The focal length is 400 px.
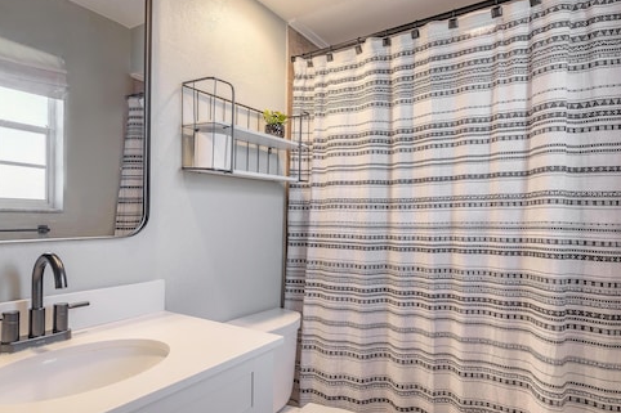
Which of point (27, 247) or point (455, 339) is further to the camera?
point (455, 339)

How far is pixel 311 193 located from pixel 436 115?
65 centimetres

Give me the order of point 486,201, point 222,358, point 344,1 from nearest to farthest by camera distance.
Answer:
point 222,358, point 486,201, point 344,1

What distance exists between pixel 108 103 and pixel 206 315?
0.82 metres

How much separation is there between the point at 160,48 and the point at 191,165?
40 centimetres

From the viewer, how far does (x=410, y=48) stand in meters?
1.68

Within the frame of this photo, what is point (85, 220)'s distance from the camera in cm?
114

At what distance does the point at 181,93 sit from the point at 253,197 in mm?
534

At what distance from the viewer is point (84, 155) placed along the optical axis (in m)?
1.14

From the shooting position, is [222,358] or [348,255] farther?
[348,255]

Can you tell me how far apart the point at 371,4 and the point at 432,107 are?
567mm

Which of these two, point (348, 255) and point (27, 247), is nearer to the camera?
point (27, 247)

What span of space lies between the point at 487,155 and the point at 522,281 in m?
0.47

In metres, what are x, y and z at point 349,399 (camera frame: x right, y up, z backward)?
(0.17, -0.85, -1.73)

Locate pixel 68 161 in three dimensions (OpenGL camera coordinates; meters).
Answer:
(-0.68, 0.13, -1.11)

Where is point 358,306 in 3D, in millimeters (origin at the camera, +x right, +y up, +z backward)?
(209, -437, -1716)

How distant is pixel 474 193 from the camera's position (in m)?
1.50

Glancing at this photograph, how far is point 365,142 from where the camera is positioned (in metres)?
1.74

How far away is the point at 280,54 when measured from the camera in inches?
75.0

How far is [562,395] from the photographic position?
1275mm

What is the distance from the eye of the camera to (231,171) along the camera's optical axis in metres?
1.42

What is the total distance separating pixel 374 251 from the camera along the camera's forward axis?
171 centimetres

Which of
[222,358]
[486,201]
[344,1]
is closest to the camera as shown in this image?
[222,358]
